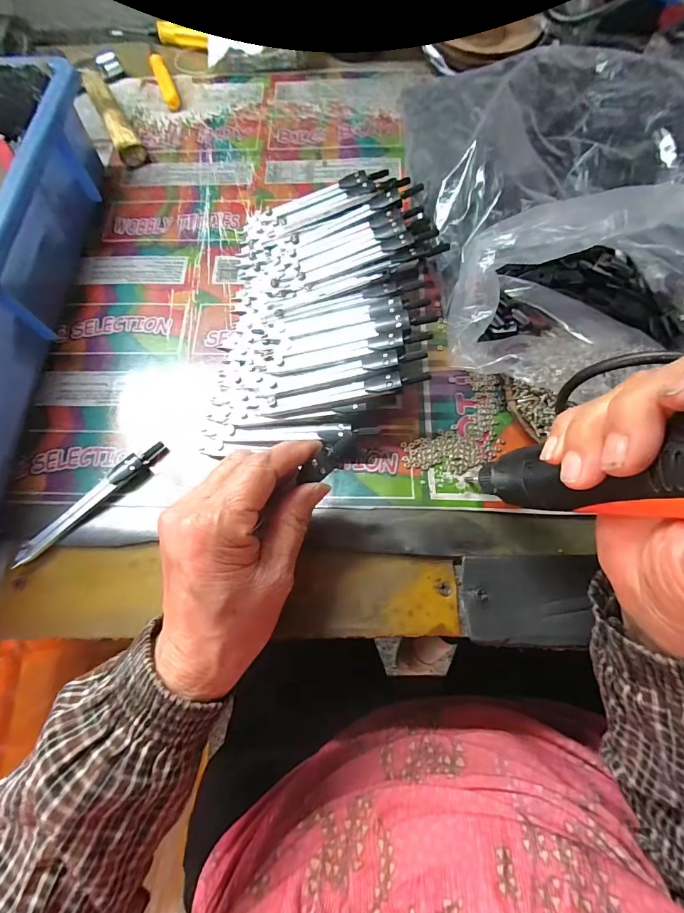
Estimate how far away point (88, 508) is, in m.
0.264
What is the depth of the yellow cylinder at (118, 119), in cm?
39.3
